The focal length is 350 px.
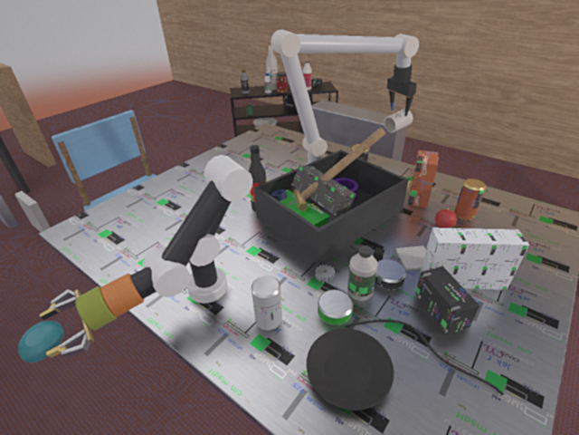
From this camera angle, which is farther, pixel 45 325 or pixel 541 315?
pixel 541 315

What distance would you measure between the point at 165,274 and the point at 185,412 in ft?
3.261

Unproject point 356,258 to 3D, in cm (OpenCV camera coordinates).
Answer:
(16.3, 10.0, 85.3)

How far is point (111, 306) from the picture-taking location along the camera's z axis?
73.5 cm

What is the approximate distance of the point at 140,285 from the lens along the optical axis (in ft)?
2.494

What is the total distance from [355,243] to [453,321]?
0.368 meters

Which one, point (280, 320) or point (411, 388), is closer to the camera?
point (411, 388)

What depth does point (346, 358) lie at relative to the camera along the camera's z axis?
0.770 metres

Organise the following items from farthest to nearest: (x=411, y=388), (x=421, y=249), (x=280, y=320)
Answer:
(x=421, y=249) > (x=280, y=320) > (x=411, y=388)

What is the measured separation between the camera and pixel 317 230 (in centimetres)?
94.3

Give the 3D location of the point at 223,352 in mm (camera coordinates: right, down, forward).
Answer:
(-147, 304, 792)

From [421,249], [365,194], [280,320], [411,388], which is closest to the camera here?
[411,388]

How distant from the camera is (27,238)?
2.394 m

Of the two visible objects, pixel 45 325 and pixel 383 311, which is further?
pixel 383 311

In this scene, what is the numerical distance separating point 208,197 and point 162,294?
0.771 ft

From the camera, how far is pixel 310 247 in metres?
1.003

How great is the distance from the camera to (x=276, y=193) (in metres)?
1.145

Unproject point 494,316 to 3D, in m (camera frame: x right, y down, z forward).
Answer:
(0.495, 0.239, 0.852)

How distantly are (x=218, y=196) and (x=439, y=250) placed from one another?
0.540 m

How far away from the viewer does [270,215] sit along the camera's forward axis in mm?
1111

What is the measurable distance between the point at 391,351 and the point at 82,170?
67.52 inches

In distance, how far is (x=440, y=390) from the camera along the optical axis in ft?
2.341

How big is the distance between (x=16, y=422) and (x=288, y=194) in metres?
1.461
